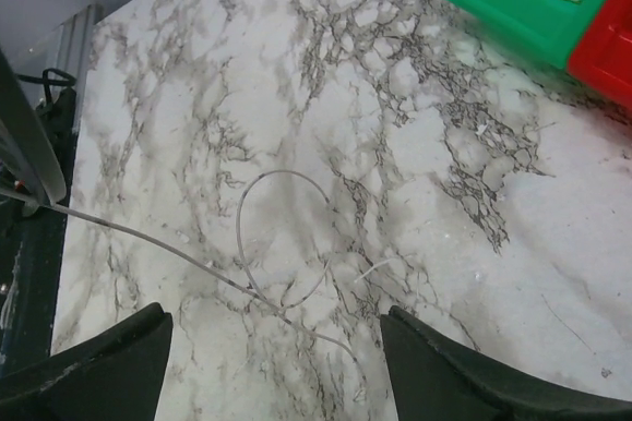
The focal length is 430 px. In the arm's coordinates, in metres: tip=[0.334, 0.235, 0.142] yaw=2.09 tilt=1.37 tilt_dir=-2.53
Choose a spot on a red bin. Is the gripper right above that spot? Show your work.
Red bin: at (604, 57)
Going straight down, the gripper lands at: (368, 385)
Error right in the image ≈ 0.158 m
Error up in the image ≈ 0.152 m
Image right, in the arm's axes = (cos(yaw), sin(yaw)) = (cos(2.09), sin(2.09)) = (-0.496, 0.868)
Image up, in the arm's axes = (-sin(yaw), cos(yaw)) = (-0.868, -0.496)
Move = error right × image right + error up × image up = 0.158 × (-0.496, 0.868) + 0.152 × (-0.868, -0.496) = (-0.210, 0.062) m
New position = tip + move = (0.334, 0.235) + (-0.210, 0.062) = (0.124, 0.297) m
Distance to move = √((-0.210)² + 0.062²) = 0.219 m
Lined up (within 0.02 m)? 0.219 ≥ 0.02, so no
